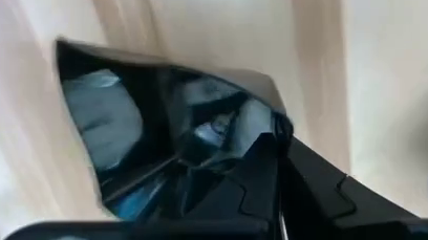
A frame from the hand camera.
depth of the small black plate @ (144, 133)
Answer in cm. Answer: 13.3 cm
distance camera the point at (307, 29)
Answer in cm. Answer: 13.4 cm
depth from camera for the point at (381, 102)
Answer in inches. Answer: 5.6 in
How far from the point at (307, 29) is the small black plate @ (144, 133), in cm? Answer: 7.7 cm
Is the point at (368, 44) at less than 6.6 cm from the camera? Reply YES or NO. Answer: NO
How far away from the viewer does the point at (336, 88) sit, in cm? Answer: 14.3 cm
